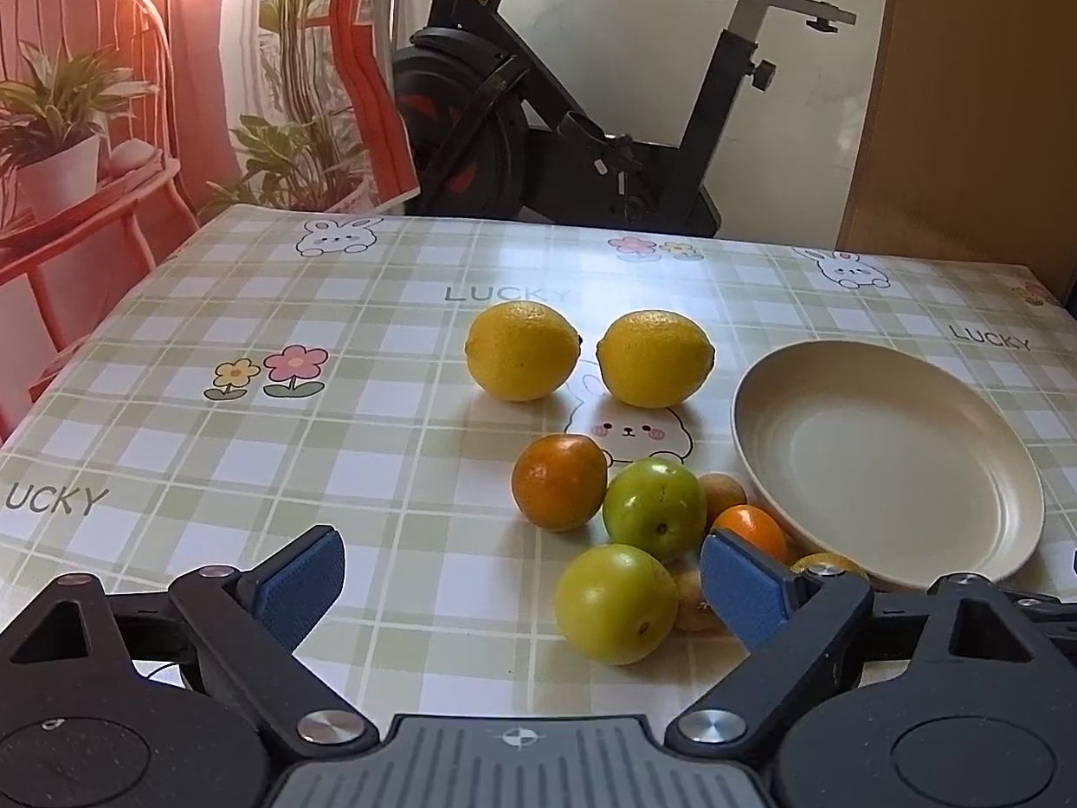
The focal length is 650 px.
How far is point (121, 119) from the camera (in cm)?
70.8
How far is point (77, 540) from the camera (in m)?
0.26
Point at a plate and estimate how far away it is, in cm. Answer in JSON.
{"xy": [868, 449], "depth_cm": 32.7}
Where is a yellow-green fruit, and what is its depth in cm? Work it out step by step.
Pixel: (522, 347)
Edge pixels: (471, 326), (568, 375)
Size in the image = sqrt((568 - 471)^2 + (375 - 326)^2) = 109 px
Actual size ≈ 5.7 cm
Distance = focal length * actual size / size in the image = 650 * 5.7 / 109 = 34.0 cm
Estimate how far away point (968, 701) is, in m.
0.05
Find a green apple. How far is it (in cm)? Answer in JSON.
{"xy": [656, 503], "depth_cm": 25.5}
